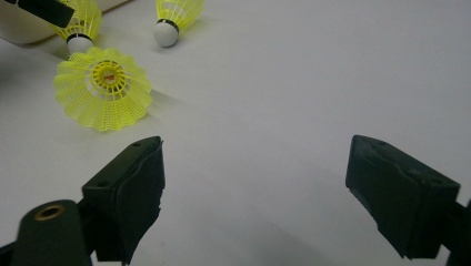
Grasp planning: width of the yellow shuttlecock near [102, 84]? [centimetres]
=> 6.3 centimetres.
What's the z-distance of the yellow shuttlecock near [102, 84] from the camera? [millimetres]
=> 207 millimetres.
